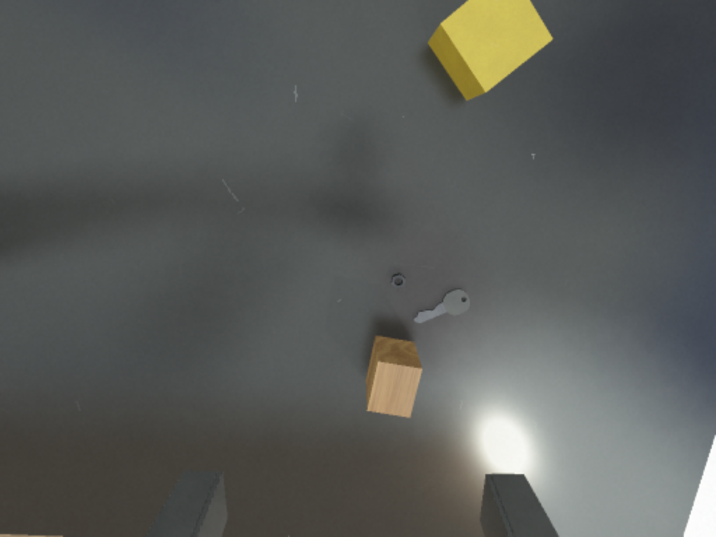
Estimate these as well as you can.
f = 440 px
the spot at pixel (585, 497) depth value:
38.4 centimetres
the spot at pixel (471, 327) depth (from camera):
34.0 centimetres
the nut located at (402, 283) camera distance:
32.6 centimetres
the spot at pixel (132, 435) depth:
36.5 centimetres
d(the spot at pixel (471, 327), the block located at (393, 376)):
8.0 centimetres
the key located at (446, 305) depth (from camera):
33.2 centimetres
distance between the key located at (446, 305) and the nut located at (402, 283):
3.9 centimetres
